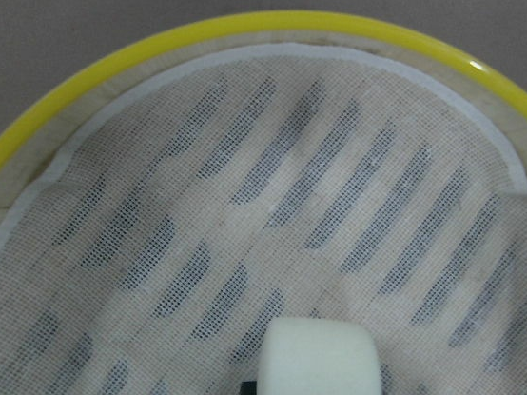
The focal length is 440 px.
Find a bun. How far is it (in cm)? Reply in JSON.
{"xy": [320, 357], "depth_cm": 11.6}
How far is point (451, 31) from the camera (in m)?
0.19
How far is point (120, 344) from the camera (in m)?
0.15
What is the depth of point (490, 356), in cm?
16.0
